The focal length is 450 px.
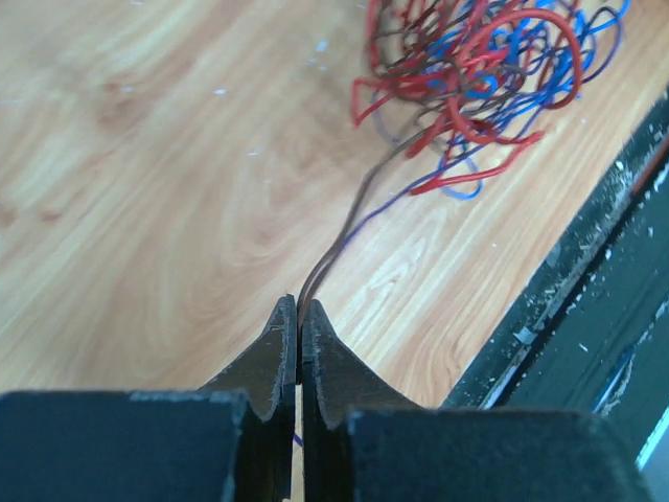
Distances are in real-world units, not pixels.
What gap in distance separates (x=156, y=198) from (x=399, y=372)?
0.184 metres

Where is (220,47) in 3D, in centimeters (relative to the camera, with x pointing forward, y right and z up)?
(25.9, -6.7, 11.8)

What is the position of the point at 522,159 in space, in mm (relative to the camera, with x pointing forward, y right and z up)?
(325, 130, 64)

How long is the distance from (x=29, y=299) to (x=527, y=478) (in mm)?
262

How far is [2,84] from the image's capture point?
0.223m

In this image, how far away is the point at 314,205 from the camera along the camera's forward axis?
0.276 metres

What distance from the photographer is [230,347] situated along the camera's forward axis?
0.852ft

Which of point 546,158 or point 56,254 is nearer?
point 56,254

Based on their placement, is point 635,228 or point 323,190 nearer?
point 323,190

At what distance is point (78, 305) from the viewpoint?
23.4 cm

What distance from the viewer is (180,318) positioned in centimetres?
25.1

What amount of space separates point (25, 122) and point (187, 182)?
0.088 metres

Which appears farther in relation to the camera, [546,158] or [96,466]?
[546,158]

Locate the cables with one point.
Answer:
[463, 78]

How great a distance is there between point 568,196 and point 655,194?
8.2 cm

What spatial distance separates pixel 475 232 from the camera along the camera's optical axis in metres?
0.312

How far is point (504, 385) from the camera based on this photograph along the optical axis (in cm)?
32.2

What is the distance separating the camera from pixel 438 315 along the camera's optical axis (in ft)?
0.996
